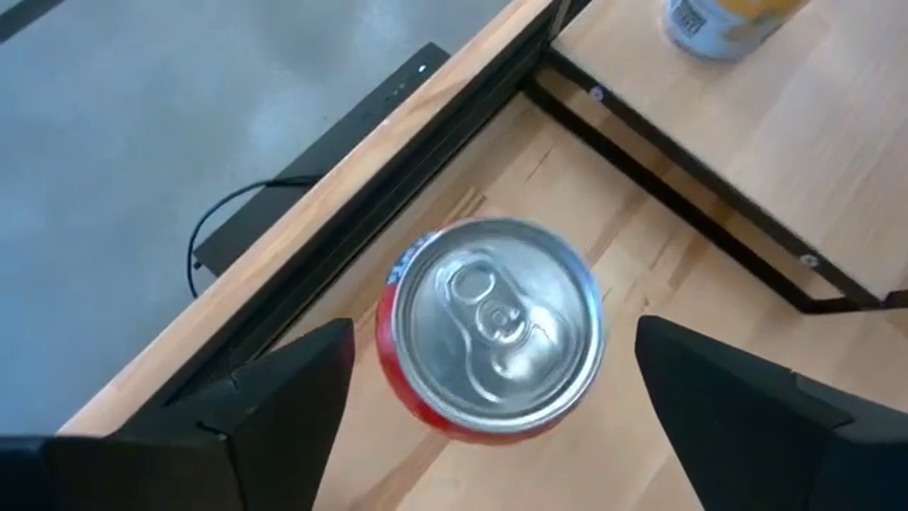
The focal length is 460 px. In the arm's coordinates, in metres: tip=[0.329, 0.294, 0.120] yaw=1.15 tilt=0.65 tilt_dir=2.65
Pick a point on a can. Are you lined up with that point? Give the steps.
Can: pixel (493, 325)
Spot straight below the gripper: (497, 341)
Error right in the image ≈ -0.002 m
Error up in the image ≈ 0.004 m
Image right, in the arm's axes = (cos(yaw), sin(yaw)) = (cos(1.15), sin(1.15)) = (0.408, 0.913)
Image up, in the arm's axes = (-sin(yaw), cos(yaw)) = (-0.913, 0.408)
Move = error right × image right + error up × image up = -0.002 × (0.408, 0.913) + 0.004 × (-0.913, 0.408) = (-0.004, 0.000) m
Goal = tip + move = (0.329, 0.294) + (-0.004, 0.000) = (0.325, 0.294) m
Distance to move = √((-0.004)² + 0.000²) = 0.004 m
Lined up (within 0.02 m)? 0.004 < 0.02, so yes
